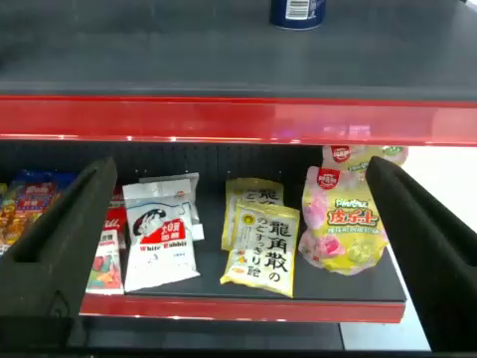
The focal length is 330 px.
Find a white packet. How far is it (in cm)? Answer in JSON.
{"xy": [158, 244], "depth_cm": 63.6}
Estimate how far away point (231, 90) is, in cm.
28.2
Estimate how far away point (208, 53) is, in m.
0.342
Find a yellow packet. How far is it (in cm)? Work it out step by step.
Location: (260, 248)
Endpoints: (232, 236), (296, 248)
Apparent size = √((296 - 232)² + (248 - 236)²) = 65 px
True size ≈ 12.6 cm
Distance from the camera = focal length × true size / apparent size = 330 × 12.6 / 65 = 64.0 cm
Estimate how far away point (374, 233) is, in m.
0.572
